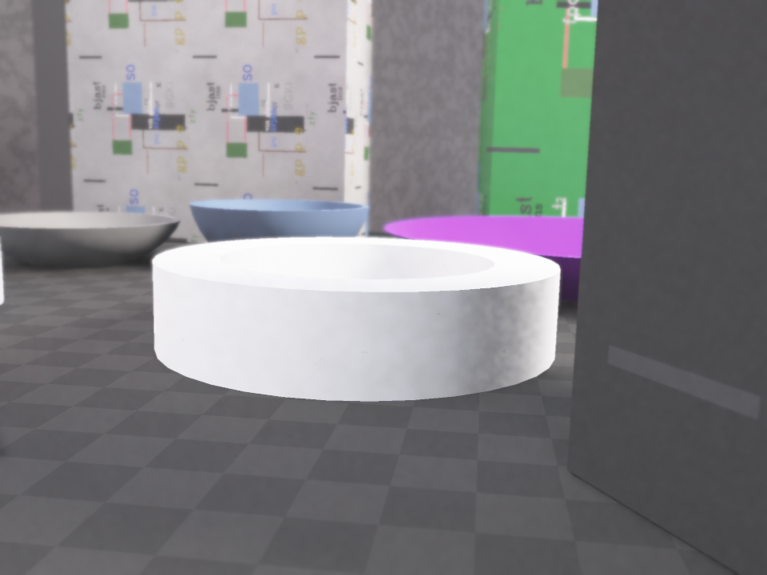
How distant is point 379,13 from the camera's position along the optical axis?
4182mm

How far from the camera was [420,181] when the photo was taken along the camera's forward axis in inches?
181.80

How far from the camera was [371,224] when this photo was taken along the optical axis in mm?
4344

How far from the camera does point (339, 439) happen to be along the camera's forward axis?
0.15 meters

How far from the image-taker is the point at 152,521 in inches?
4.47

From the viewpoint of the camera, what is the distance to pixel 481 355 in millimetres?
179

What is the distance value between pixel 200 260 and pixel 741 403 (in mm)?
145

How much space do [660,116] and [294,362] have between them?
9.3 centimetres

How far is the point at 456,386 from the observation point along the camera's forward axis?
0.18m

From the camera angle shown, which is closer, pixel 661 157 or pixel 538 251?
pixel 661 157

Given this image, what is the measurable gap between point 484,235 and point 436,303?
0.24m

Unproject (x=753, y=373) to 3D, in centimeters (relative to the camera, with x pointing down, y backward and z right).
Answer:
(1.1, -9.8, 4.6)

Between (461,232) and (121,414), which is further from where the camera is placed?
(461,232)

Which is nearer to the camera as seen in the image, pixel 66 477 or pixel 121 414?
pixel 66 477

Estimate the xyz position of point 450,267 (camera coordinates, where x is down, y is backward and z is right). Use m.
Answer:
(-0.006, -0.248, 0.021)

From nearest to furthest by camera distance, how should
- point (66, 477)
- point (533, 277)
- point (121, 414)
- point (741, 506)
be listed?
point (741, 506), point (66, 477), point (121, 414), point (533, 277)

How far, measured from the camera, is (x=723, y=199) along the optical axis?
10.1 centimetres

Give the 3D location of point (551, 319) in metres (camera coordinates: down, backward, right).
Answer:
(0.008, -0.200, 0.043)

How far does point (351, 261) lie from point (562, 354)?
7.8 centimetres

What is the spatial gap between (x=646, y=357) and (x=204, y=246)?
15.8 cm

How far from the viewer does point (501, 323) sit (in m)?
0.18

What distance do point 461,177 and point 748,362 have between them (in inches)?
192.39

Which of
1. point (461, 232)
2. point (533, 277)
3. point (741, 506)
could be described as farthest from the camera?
point (461, 232)
